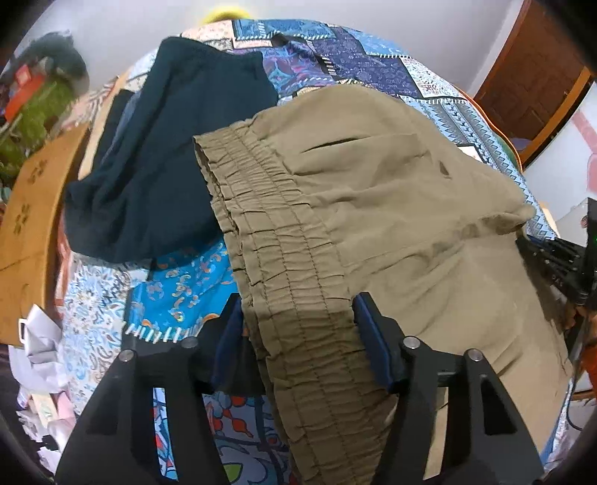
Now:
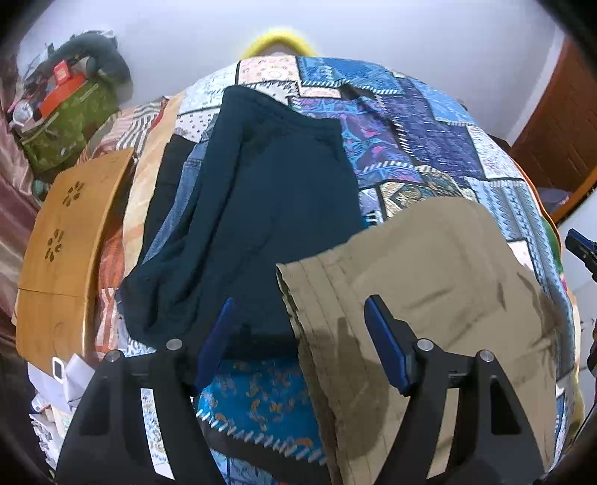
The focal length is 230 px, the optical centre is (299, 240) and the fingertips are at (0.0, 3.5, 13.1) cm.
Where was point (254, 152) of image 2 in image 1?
[183, 82]
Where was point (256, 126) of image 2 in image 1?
[184, 62]
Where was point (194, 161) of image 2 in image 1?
[134, 99]
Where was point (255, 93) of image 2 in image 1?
[186, 40]
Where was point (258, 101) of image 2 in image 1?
[188, 45]
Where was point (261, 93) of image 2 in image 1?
[191, 40]
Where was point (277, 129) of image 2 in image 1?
[204, 63]
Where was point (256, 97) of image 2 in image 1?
[186, 42]
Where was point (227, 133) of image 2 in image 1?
[158, 69]
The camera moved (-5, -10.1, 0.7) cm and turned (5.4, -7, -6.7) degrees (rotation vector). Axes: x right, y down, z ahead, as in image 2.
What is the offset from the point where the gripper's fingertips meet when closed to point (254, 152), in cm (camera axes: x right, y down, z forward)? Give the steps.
Same point in image 1: (183, 82)
Lens distortion: too large to triangulate
Depth by eye: about 25.1 cm
Right of the camera: about -5.3 cm
Down from the camera: about -10.3 cm
From the fingertips = (right, down, depth) - fingertips = (-5.3, -10.3, 25.1) - (0.0, 3.5, 13.1) = (-5.3, -13.8, 12.0) cm
Between the fingers? no
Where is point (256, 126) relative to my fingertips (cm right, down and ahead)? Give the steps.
Same point in image 1: (184, 62)
Lens distortion: too large to triangulate
Depth by eye: about 24.7 cm
Right of the camera: about -5.2 cm
Down from the camera: about -13.6 cm
From the fingertips = (right, down, depth) - fingertips = (-5.2, -13.6, 24.7) - (0.0, 3.5, 13.1) = (-5.2, -17.1, 11.6) cm
Between the fingers? no
